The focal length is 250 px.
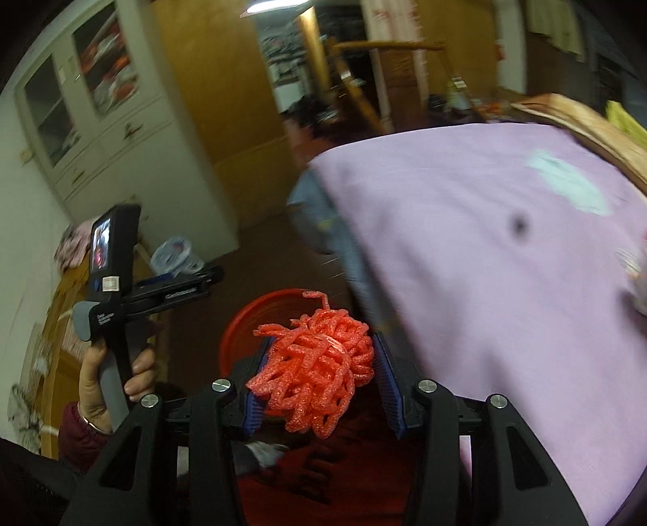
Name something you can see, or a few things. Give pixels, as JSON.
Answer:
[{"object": "red mesh basket", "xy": [258, 320]}, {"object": "red foam net", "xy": [319, 368]}]

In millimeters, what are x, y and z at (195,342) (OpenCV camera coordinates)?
(-618, 316, 1044)

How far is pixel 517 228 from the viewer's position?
167 mm

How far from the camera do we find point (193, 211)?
117.9 centimetres

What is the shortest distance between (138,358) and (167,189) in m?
1.171

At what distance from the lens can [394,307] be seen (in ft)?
0.526

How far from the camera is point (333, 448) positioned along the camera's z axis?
251 millimetres

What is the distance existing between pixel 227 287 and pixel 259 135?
961 millimetres

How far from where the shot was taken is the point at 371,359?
0.350 ft

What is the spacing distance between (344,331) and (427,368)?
5.9 centimetres

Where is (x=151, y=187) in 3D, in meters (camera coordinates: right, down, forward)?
(-0.878, -0.445, 0.973)

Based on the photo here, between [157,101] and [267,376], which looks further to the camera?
[157,101]

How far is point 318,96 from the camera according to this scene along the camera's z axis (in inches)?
119.80

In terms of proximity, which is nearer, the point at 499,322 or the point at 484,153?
the point at 499,322

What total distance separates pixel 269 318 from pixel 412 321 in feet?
1.113

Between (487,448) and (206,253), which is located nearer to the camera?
(487,448)

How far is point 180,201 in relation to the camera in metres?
1.105

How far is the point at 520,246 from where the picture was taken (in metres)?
0.153
